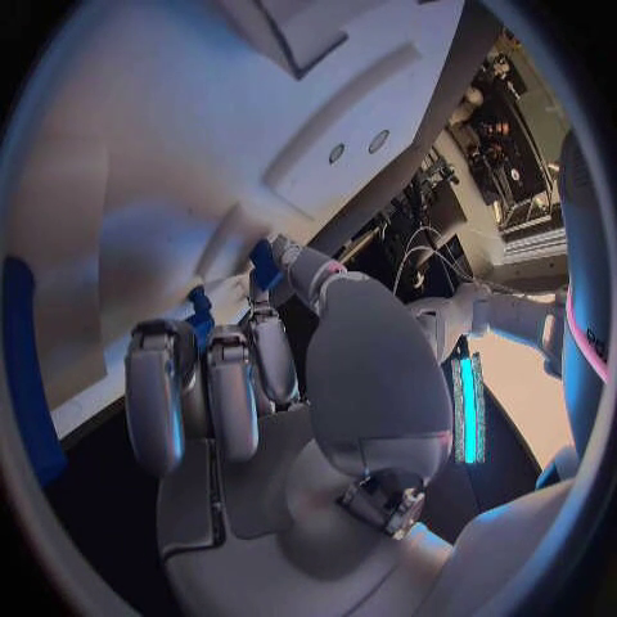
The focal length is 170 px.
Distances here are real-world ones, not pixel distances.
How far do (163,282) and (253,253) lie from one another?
6.5cm

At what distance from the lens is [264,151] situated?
0.221 feet

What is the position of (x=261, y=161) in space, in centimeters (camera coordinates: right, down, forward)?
(-2.0, -5.7, 7.2)

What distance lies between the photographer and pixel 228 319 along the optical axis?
0.248 m

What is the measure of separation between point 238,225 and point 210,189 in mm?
32

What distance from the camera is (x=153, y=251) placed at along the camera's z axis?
0.061m

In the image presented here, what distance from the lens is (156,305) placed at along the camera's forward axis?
3.54 inches

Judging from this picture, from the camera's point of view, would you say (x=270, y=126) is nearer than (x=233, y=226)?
Yes

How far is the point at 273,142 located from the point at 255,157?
1.0 cm

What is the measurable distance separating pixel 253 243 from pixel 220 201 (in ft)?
0.176

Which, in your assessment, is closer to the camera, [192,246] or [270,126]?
[270,126]

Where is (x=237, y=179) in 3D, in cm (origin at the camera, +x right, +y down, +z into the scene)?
(-3.1, -4.9, 7.0)

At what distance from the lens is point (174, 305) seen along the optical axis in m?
0.109

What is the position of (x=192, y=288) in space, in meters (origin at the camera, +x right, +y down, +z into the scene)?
(-0.082, -0.012, 0.113)

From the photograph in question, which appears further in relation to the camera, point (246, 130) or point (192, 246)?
point (192, 246)

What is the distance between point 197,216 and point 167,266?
0.096 feet

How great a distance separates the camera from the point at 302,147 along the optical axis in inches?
3.00

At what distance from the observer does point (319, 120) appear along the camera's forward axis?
0.221ft

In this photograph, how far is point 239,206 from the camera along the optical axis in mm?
85

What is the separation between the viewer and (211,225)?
3.19 inches

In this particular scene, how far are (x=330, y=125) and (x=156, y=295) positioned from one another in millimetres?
125
